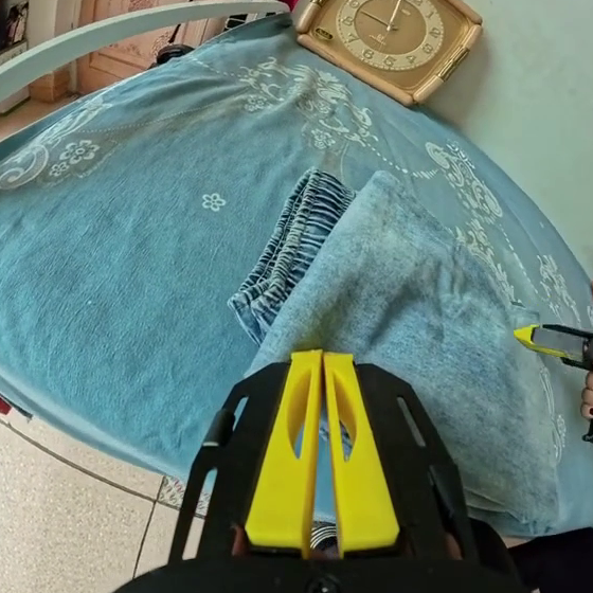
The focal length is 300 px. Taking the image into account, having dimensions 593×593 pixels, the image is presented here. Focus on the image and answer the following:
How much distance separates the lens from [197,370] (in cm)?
21.6

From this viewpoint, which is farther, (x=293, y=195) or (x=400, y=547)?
(x=293, y=195)

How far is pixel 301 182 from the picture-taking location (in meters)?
0.315

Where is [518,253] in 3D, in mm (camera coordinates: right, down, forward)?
(515, -128, 594)

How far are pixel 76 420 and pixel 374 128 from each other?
2.159 ft

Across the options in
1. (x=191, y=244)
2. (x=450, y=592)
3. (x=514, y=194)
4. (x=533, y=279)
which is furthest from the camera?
(x=514, y=194)

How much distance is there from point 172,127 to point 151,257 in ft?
0.674

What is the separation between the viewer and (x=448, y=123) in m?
0.839

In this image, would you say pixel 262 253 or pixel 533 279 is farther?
pixel 533 279

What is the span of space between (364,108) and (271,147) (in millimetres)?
351

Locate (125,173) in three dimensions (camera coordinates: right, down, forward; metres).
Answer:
(-0.177, -0.135, 0.279)

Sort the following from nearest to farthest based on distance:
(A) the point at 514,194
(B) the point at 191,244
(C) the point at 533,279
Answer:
(B) the point at 191,244, (C) the point at 533,279, (A) the point at 514,194

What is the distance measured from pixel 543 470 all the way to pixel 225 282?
436 mm

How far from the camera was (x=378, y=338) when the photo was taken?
0.800ft

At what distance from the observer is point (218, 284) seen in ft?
0.841

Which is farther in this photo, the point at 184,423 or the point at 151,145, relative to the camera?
the point at 151,145

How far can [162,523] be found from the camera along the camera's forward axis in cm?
59.3

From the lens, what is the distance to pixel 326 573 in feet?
0.129

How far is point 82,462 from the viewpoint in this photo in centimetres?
59.7

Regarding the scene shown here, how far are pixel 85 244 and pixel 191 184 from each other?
123 millimetres

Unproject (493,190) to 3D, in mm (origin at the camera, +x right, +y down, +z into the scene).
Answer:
(539, -330, 721)

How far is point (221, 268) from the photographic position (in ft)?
0.872
